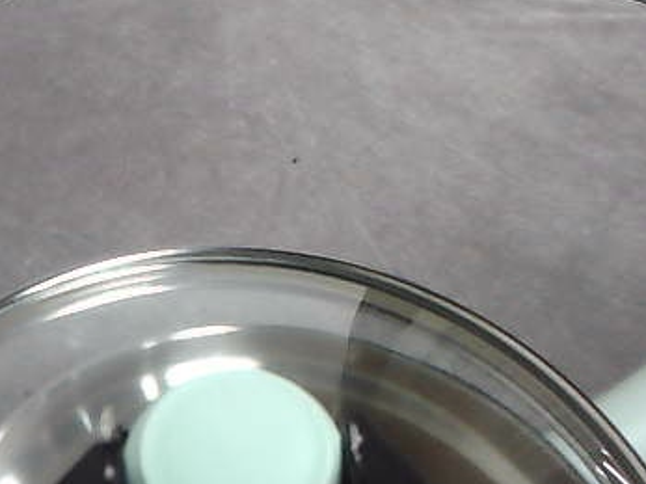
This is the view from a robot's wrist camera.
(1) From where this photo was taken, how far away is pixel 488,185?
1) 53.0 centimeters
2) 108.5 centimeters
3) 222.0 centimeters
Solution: 1) 53.0 centimeters
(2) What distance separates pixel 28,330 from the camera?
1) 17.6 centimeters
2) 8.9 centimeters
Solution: 1) 17.6 centimeters
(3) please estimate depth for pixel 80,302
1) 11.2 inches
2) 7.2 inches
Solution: 2) 7.2 inches
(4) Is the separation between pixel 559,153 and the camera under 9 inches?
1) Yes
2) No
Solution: 2) No
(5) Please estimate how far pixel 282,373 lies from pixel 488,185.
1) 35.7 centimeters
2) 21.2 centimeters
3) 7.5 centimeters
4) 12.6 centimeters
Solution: 1) 35.7 centimeters
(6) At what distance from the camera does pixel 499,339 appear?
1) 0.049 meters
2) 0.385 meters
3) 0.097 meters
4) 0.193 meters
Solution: 4) 0.193 meters
